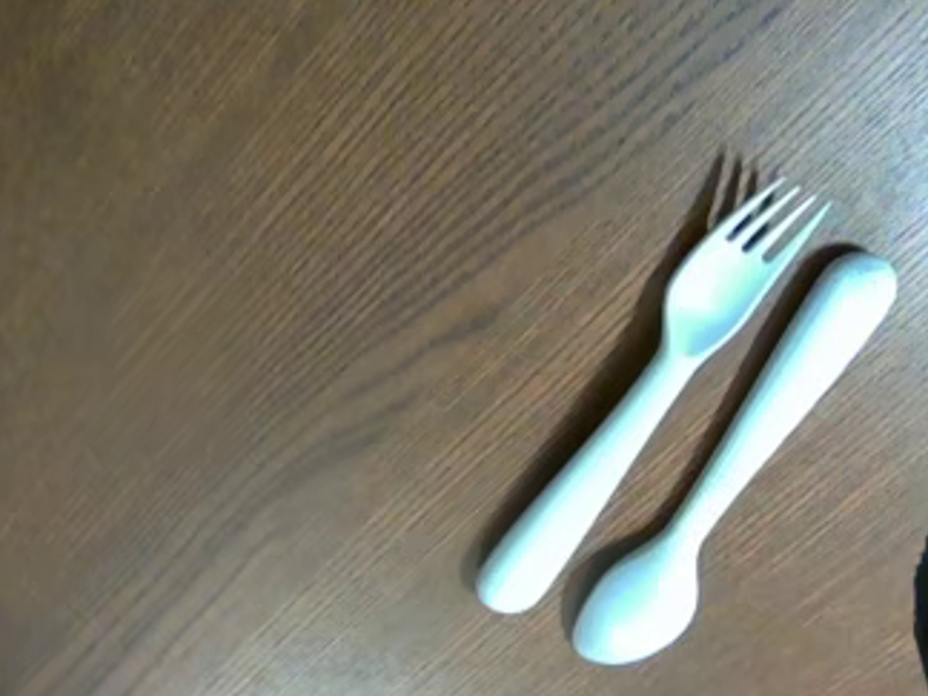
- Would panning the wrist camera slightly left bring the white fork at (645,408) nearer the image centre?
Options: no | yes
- no
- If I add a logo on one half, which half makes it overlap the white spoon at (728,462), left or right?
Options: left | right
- right
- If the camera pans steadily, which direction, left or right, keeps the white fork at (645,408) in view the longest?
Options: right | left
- right
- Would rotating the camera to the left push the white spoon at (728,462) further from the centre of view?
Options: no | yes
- yes
